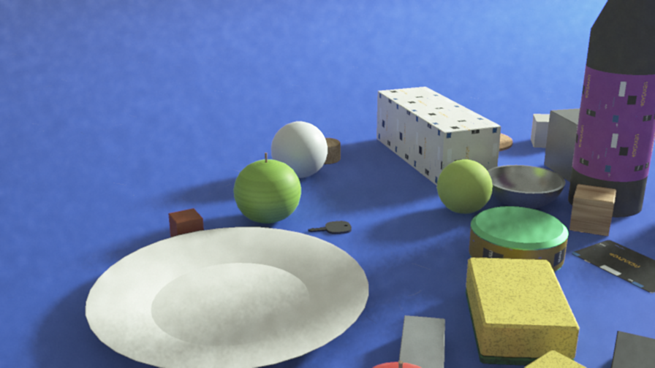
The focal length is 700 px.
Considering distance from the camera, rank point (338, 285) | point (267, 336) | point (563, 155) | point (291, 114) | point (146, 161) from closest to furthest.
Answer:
point (267, 336)
point (338, 285)
point (563, 155)
point (146, 161)
point (291, 114)

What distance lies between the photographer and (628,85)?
0.680 metres

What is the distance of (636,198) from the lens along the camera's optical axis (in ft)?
2.386

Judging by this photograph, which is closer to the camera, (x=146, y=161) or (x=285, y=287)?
(x=285, y=287)

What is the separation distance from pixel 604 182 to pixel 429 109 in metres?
0.234

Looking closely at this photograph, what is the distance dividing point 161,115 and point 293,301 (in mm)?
607

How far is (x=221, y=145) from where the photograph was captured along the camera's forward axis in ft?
3.128

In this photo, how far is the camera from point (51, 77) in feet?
4.392

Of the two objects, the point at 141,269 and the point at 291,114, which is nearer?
the point at 141,269

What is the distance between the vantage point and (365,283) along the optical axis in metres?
0.572

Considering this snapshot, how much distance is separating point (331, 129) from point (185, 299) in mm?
492

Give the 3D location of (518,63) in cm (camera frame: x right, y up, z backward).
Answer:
(38.9, 24.4, -143.0)

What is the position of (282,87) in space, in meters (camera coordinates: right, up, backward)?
(-0.080, 0.171, -1.251)

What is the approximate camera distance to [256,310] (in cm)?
55.8

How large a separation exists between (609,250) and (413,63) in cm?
83.9

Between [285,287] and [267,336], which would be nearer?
[267,336]

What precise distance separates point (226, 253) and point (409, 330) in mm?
207

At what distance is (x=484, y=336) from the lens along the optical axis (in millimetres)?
490

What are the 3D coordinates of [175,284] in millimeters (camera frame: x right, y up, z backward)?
(-129, -85, -598)

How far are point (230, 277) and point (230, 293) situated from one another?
1.07 inches

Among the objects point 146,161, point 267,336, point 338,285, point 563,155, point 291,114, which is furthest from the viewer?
point 291,114

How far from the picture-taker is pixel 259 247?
0.647 m

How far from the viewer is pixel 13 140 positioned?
97.8 centimetres
